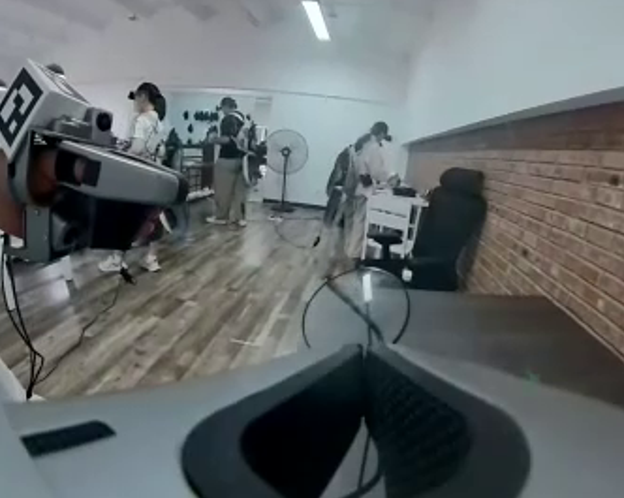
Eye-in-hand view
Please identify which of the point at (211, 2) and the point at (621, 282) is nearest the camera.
the point at (621, 282)
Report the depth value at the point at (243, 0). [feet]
about 11.2 feet
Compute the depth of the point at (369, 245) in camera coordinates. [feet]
about 7.8 feet
